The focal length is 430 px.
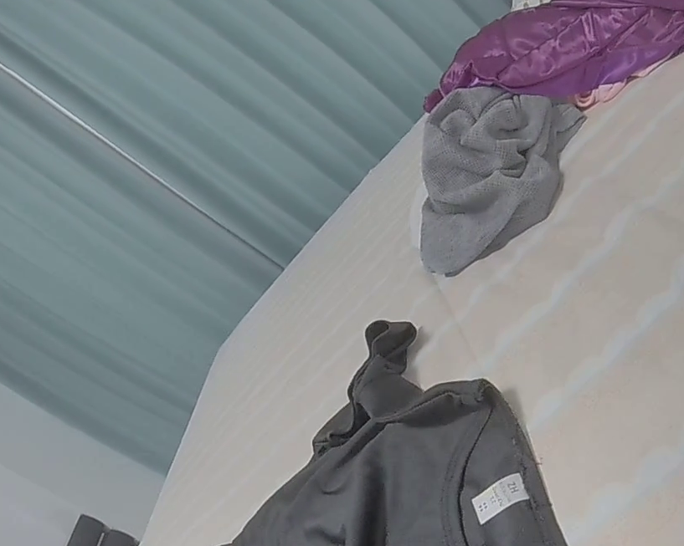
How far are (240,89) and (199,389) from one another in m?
1.41

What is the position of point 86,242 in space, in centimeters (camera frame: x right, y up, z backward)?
(-112.3, 17.0, -181.0)

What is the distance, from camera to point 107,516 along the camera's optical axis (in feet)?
6.68

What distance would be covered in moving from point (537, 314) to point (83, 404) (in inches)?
101.39

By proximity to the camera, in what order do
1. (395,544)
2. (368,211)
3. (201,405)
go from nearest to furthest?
(395,544) < (368,211) < (201,405)

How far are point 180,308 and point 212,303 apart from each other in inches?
6.21

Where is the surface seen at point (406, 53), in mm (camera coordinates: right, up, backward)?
(211, 779, -1483)

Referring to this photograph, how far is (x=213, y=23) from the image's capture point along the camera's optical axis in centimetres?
145.8

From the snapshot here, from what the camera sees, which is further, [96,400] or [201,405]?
[96,400]

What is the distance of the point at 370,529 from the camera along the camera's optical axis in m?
0.27

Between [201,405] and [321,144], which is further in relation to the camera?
[321,144]

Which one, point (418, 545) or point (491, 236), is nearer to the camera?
point (418, 545)

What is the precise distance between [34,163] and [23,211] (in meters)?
0.24

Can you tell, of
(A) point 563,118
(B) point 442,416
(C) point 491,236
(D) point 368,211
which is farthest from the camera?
(D) point 368,211

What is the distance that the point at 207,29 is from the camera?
1467mm

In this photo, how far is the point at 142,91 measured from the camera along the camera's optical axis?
1.56 metres

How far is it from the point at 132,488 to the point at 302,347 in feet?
7.29

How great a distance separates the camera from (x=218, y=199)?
1.73 metres

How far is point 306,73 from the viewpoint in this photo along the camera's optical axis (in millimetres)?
1527

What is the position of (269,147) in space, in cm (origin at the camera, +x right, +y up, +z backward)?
(-27.4, 47.3, -164.2)

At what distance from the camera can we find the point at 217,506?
23.19 inches

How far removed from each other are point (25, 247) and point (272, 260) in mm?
1188

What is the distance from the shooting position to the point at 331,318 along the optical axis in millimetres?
691
